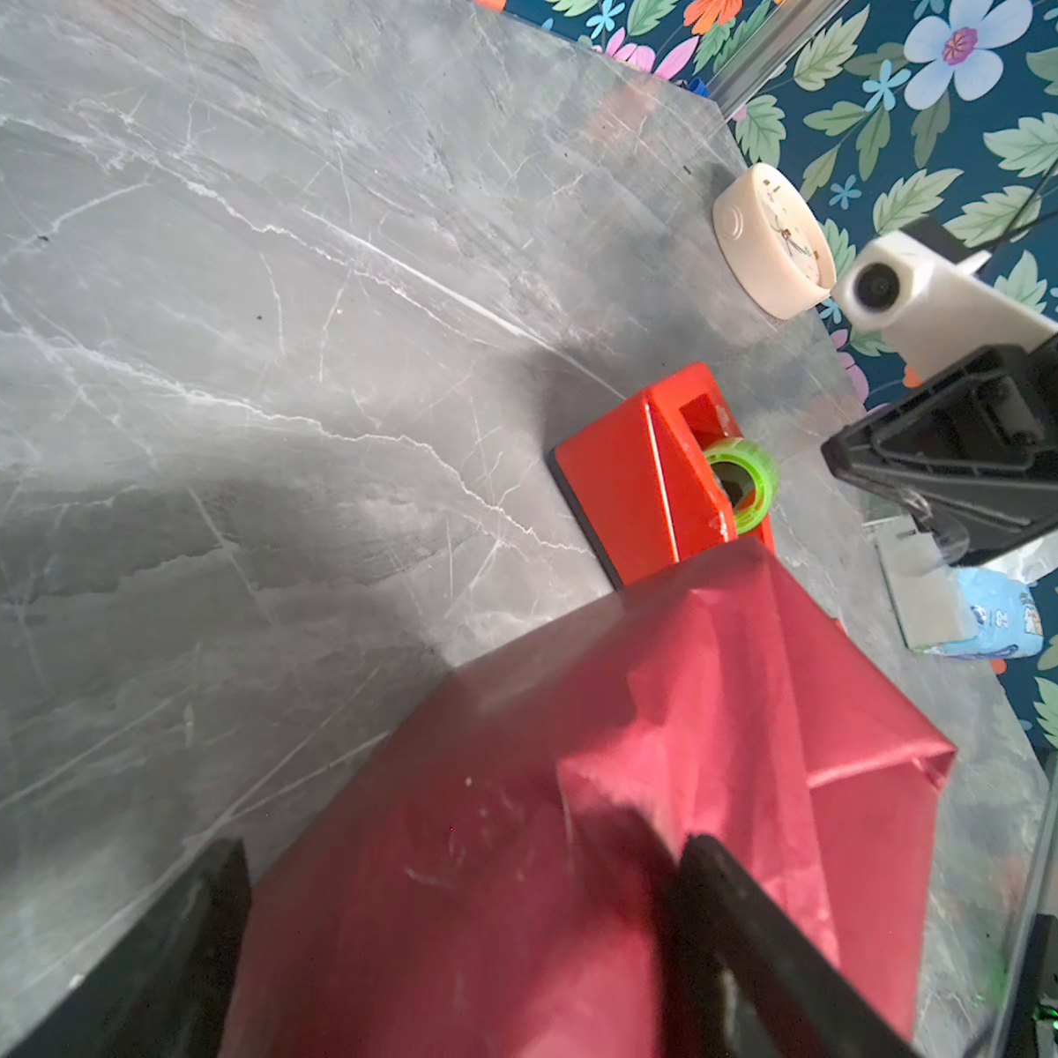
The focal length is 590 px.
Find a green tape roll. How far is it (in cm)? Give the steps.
Location: (737, 453)
Endpoints: (730, 438), (764, 517)
Apparent size = √((764 − 730)² + (517 − 438)²) = 86 px
True size ≈ 3.7 cm
Distance = focal length × true size / apparent size = 590 × 3.7 / 86 = 25.4 cm
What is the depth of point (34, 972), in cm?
14.3
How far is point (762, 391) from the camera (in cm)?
47.2
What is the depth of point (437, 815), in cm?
10.0
